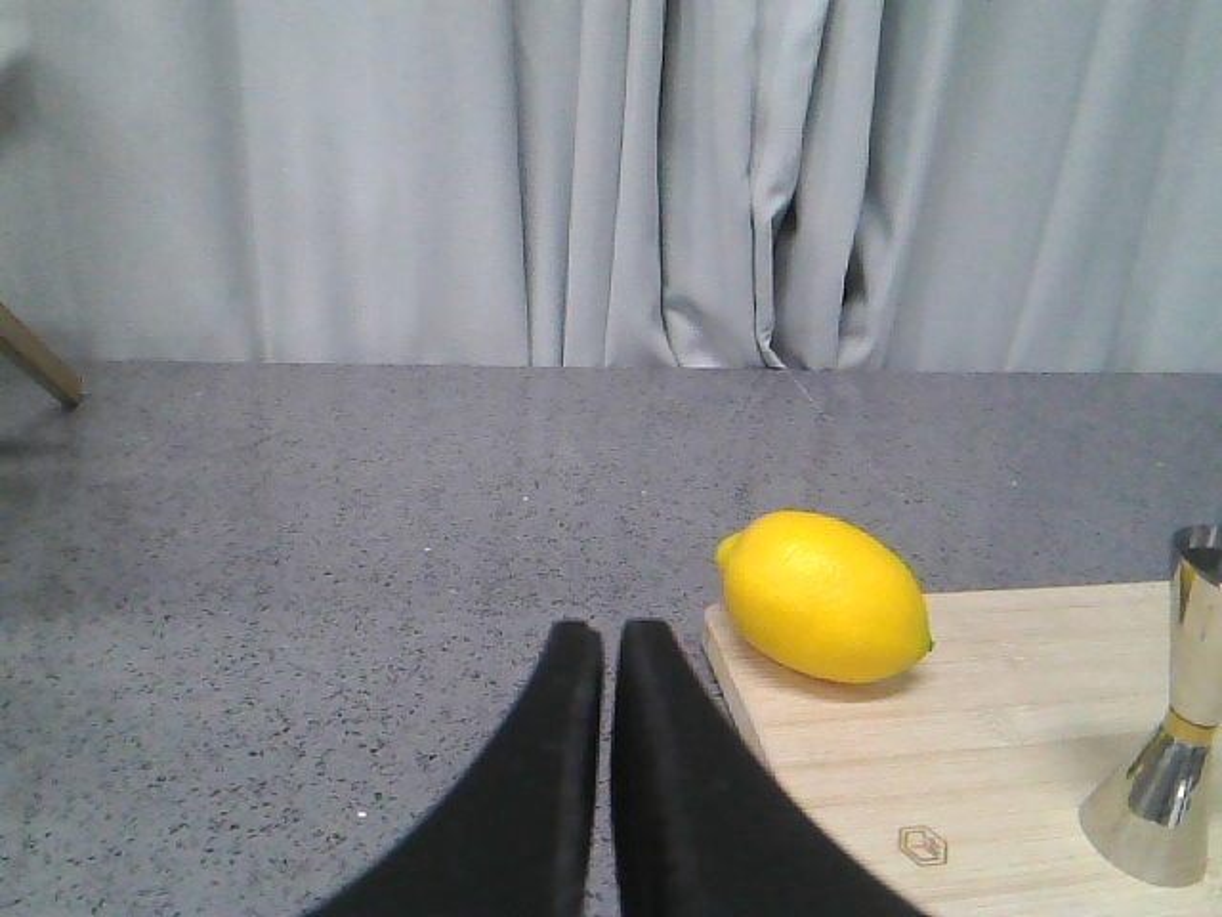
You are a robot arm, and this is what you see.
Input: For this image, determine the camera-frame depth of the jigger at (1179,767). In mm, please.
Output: 314 millimeters
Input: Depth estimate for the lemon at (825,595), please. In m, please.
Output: 0.368 meters
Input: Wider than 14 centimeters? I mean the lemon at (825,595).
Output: no
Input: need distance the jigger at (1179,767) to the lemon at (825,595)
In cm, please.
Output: 12.6 centimeters
